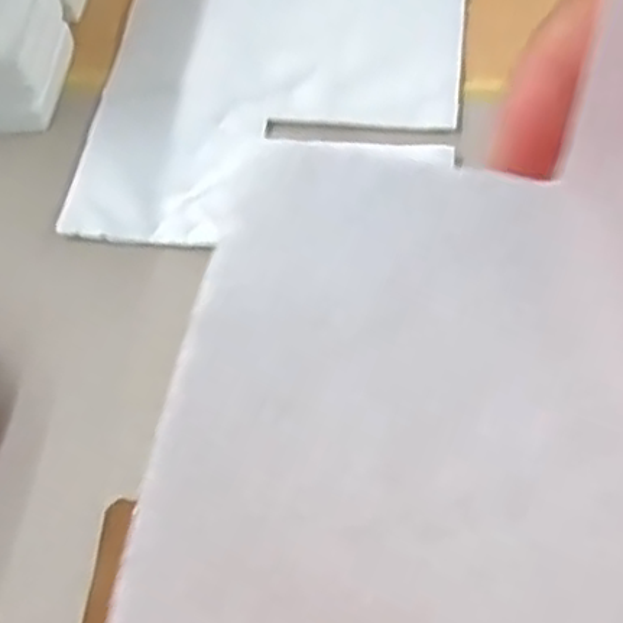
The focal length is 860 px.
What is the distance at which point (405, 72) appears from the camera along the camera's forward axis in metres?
0.409

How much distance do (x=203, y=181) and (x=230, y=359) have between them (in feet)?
0.969

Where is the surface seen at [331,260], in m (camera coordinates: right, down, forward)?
(0.003, -0.007, 0.120)

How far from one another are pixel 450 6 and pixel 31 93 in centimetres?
21.0

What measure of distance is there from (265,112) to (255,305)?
311 mm

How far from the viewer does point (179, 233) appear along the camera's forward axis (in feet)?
1.260

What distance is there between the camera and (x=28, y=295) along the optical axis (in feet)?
1.253

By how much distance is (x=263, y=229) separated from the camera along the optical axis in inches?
4.80

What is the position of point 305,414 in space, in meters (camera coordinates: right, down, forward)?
(-0.001, 0.013, 0.113)

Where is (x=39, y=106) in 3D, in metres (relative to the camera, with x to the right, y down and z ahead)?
(-0.129, -0.098, 0.410)

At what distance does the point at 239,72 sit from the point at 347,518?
0.351m

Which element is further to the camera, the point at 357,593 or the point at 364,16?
the point at 364,16

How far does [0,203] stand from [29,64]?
0.213 feet

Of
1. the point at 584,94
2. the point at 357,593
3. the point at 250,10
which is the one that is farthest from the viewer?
the point at 250,10

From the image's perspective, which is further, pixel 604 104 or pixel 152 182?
pixel 152 182

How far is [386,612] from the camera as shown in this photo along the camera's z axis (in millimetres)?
104

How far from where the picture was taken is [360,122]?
0.404m

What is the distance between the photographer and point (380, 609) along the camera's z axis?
10.4cm

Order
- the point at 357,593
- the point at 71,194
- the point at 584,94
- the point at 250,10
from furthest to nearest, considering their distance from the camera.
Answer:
the point at 250,10
the point at 71,194
the point at 584,94
the point at 357,593

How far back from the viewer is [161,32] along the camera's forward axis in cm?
44.3

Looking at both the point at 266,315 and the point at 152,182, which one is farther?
the point at 152,182

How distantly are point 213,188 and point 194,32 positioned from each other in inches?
3.92

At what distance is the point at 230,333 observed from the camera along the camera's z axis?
11.5 cm
